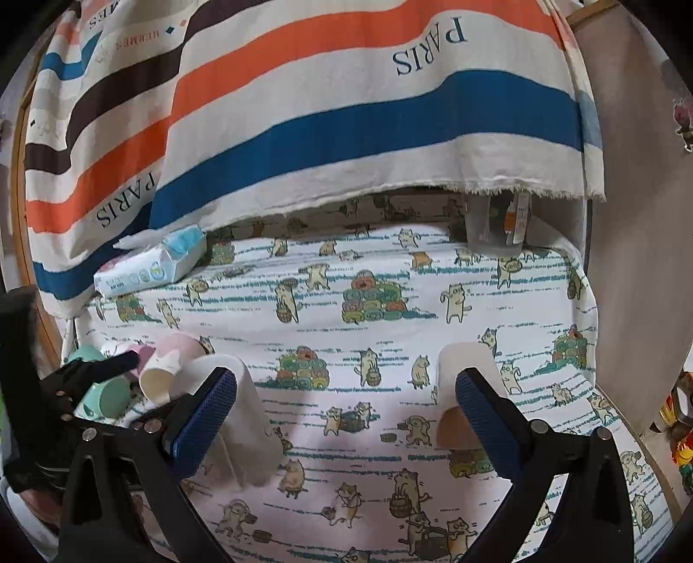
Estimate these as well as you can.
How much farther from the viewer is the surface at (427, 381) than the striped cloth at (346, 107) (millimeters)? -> by 67 millimeters
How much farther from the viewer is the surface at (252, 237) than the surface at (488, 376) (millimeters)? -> by 209 millimeters
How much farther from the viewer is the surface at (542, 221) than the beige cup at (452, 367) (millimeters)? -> by 65 millimeters
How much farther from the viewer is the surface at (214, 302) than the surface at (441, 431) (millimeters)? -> by 107 millimeters
